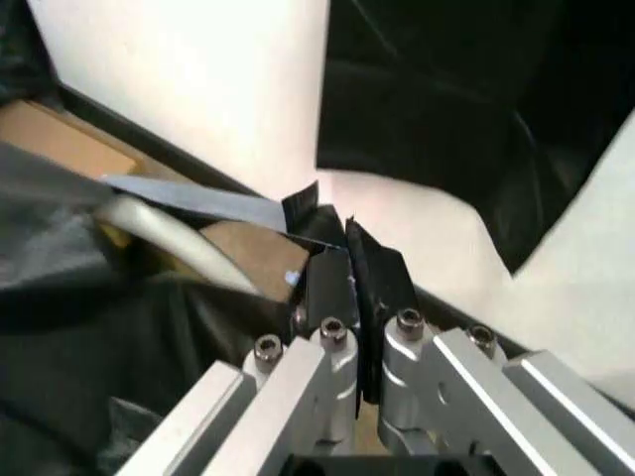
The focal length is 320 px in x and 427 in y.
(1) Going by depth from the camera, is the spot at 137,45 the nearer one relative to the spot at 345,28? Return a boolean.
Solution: false
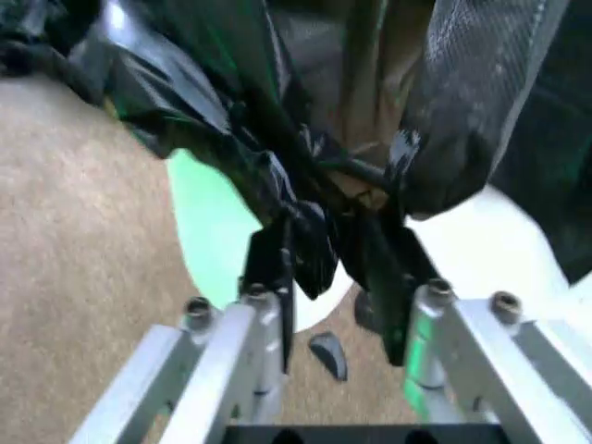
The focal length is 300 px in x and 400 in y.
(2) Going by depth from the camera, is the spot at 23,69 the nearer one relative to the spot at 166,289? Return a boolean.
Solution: false
